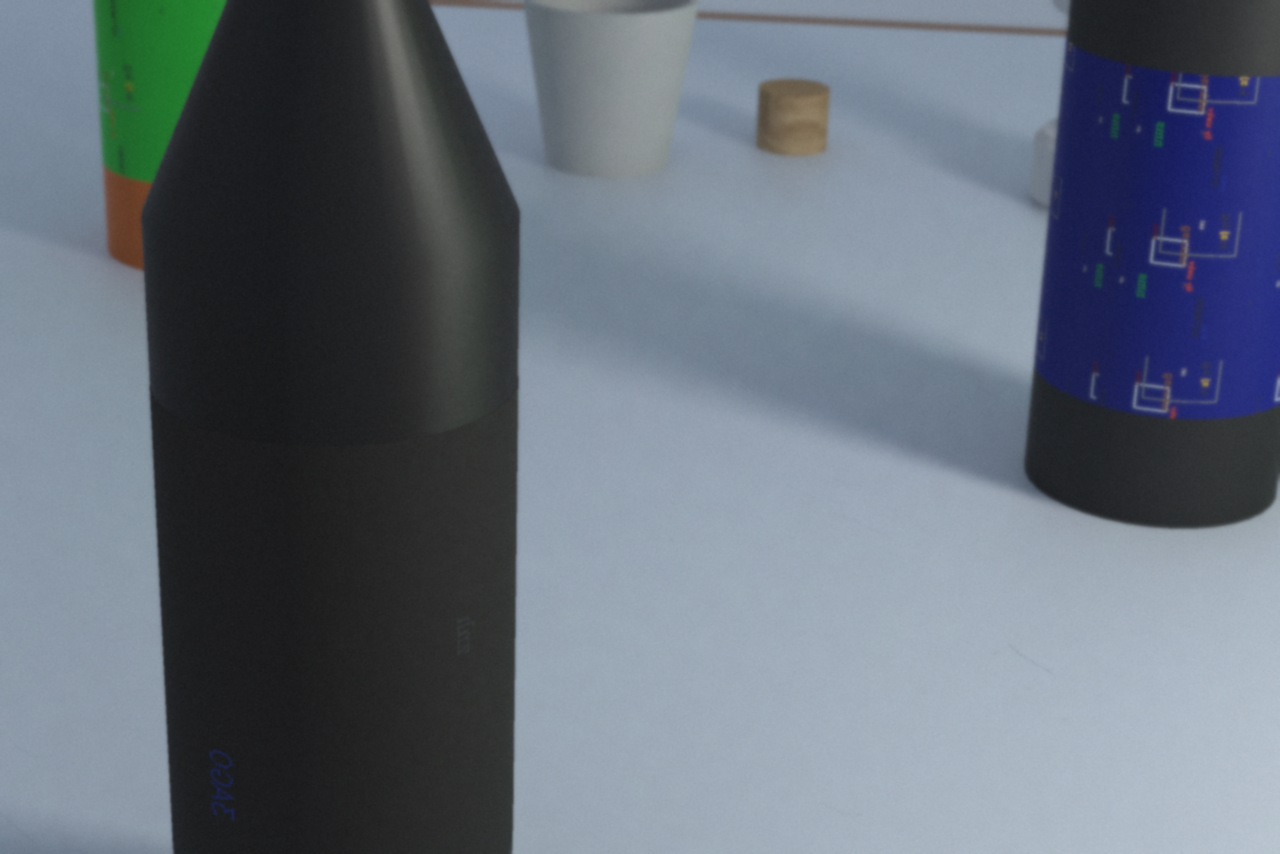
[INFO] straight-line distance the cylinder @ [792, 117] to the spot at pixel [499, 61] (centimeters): 24.2
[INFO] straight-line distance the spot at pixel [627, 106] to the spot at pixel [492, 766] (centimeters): 67.5
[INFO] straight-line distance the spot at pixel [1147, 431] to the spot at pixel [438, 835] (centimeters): 36.6
